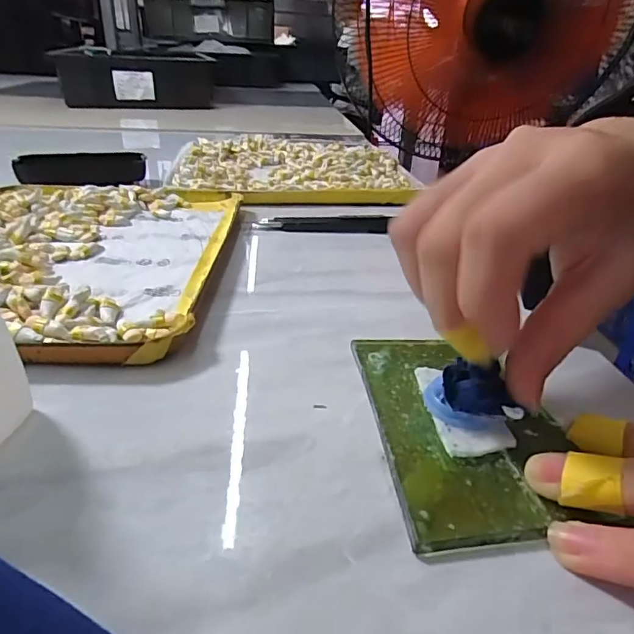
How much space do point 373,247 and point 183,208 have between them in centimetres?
16.4

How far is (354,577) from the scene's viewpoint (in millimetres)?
127

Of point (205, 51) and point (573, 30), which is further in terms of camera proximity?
point (205, 51)

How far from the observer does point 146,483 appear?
15.2 cm

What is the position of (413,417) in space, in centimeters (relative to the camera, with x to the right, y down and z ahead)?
(3.5, 3.7, 17.6)

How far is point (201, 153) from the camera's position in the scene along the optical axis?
1.747 ft

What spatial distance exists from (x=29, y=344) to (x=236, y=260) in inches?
5.63

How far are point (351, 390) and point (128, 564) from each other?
0.101m

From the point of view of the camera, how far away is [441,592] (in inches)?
4.90

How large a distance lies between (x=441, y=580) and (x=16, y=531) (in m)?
0.117

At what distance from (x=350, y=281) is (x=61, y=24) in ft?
5.552

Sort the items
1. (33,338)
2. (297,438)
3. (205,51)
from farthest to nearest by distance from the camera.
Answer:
(205,51), (33,338), (297,438)

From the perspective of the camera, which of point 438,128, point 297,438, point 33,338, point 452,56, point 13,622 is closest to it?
point 13,622

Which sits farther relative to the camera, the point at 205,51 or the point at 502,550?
the point at 205,51

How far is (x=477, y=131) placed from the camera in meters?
0.815

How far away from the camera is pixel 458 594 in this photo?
0.407 feet

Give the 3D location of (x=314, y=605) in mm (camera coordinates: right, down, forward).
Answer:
(-1, 72, 120)

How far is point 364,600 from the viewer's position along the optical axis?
0.399ft

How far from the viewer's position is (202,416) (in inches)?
7.15

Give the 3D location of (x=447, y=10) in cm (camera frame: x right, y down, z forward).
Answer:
(19.2, -45.3, 71.2)

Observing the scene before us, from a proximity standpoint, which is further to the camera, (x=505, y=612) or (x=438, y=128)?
(x=438, y=128)

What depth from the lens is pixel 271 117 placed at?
3.550 ft

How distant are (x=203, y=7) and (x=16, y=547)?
1.642 meters
